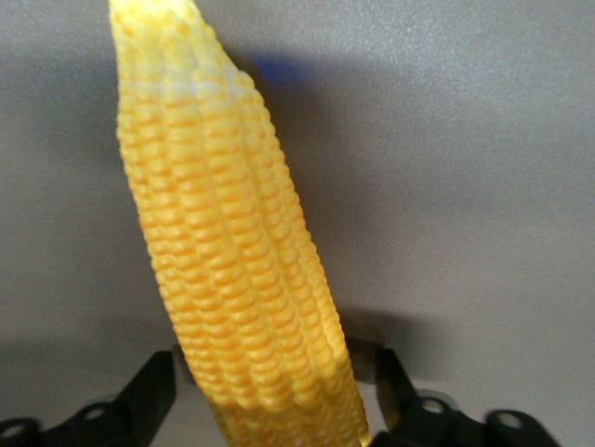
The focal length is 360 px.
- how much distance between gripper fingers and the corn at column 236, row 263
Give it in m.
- 0.085 m
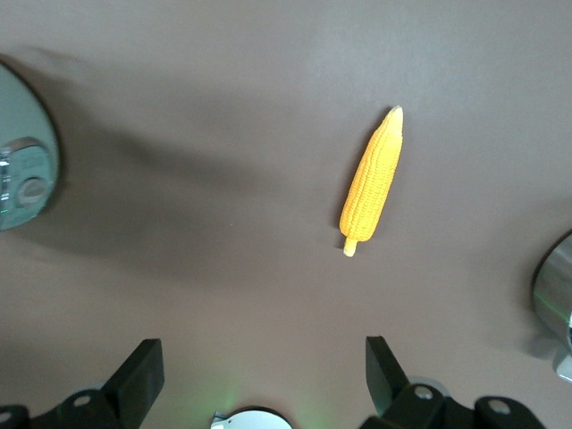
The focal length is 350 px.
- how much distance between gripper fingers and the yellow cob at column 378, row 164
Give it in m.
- 0.328 m
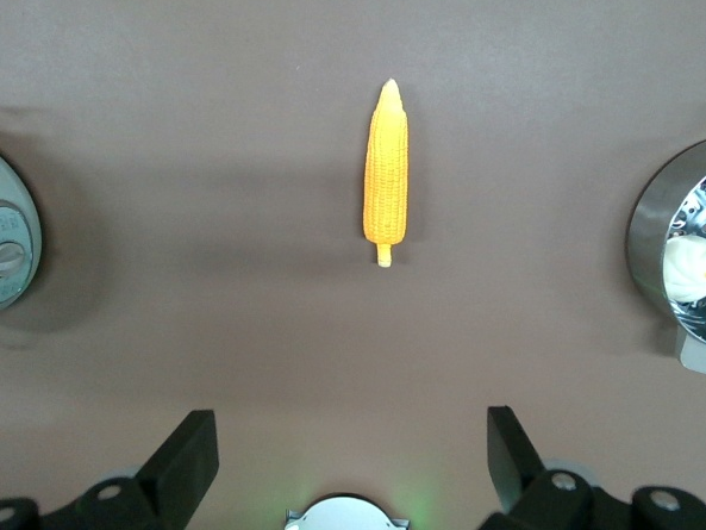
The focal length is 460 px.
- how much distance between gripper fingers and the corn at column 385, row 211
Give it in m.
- 0.369 m
